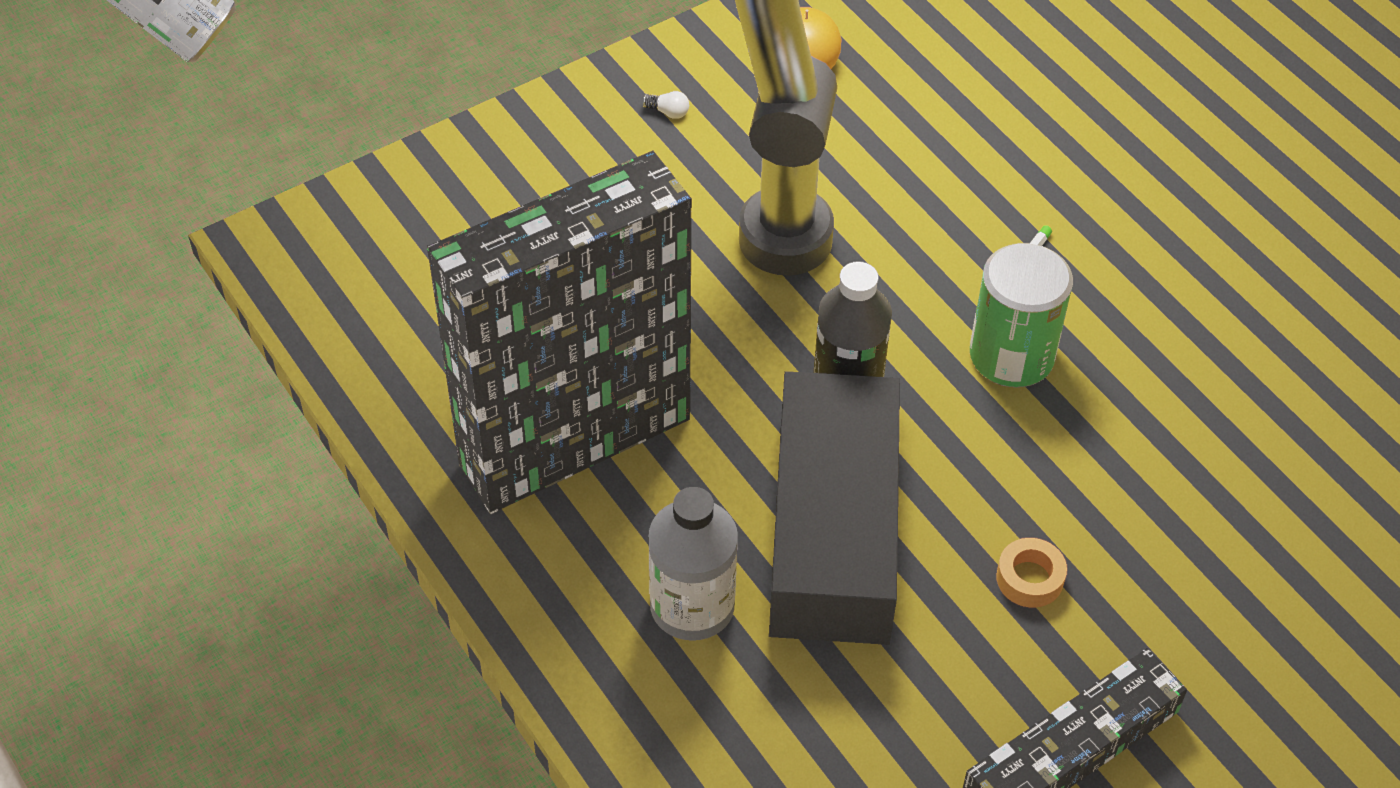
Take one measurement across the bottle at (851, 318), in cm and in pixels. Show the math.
Physical size ~ 5.9 cm
Endpoints: (818, 315), (890, 322)
Size in pixels = sqrt((890 - 818)**2 + (322 - 315)**2) = 72 px
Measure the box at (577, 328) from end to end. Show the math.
Physical size ~ 20.5 cm
Endpoints: (447, 384), (690, 281)
Size in pixels = sqrt((690 - 447)**2 + (384 - 281)**2) = 264 px
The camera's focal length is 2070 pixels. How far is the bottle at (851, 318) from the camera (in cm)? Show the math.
Distance from the camera = focal length * physical size / size in pixels = 2070 * 5.9 / 72 = 169.6 cm
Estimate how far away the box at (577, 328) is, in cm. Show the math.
Distance from the camera = focal length * physical size / size in pixels = 2070 * 20.5 / 264 = 160.7 cm
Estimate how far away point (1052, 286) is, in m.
1.701
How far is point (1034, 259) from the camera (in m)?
1.718
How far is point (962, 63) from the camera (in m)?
2.014
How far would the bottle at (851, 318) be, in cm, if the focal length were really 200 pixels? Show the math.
Distance from the camera = focal length * physical size / size in pixels = 200 * 5.9 / 72 = 16.4 cm
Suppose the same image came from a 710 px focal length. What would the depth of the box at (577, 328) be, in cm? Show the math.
Distance from the camera = focal length * physical size / size in pixels = 710 * 20.5 / 264 = 55.1 cm
